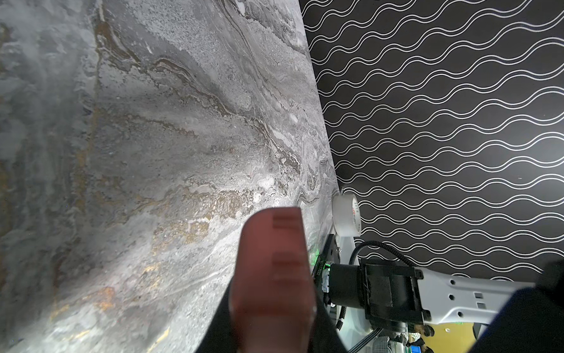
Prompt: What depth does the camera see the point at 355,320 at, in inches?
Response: 23.3in.

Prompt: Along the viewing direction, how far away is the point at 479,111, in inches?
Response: 18.3in.

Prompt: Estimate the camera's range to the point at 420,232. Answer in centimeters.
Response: 60.5cm.

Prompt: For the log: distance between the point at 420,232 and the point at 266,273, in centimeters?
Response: 67.1cm.

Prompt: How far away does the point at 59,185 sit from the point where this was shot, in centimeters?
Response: 10.4cm.

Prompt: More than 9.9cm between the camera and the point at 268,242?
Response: Nope.

